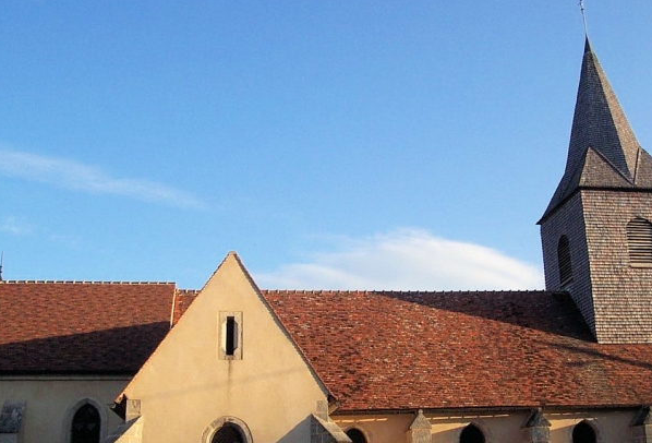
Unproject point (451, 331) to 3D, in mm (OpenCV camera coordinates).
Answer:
(4070, 3543, 24723)

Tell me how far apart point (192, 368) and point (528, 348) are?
38.4ft

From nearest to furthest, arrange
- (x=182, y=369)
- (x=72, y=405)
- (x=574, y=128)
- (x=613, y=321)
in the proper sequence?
(x=182, y=369)
(x=72, y=405)
(x=613, y=321)
(x=574, y=128)

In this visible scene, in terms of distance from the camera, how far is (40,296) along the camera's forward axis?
79.0 ft

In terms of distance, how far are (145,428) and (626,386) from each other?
46.9ft

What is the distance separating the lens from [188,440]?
55.4 feet

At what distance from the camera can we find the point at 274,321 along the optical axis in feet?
59.0

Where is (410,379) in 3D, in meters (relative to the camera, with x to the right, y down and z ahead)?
(2.45, 4.57, 22.21)

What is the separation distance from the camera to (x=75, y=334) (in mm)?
22076

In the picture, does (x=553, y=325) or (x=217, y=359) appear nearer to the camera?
(x=217, y=359)

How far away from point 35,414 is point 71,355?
175 centimetres

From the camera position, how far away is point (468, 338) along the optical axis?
80.1 feet

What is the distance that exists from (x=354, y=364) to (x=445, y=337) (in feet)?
11.5

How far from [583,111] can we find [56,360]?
2153cm

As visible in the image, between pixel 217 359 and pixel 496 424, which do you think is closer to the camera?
pixel 217 359

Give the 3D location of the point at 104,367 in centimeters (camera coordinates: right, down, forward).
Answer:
(-591, 388, 2067)

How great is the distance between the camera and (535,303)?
26834mm

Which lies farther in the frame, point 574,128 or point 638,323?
point 574,128

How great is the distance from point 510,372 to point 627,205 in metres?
8.58

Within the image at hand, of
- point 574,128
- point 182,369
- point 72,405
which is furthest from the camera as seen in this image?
point 574,128

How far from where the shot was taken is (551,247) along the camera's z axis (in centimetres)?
2984

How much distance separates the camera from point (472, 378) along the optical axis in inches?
887

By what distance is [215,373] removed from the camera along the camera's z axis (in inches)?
685
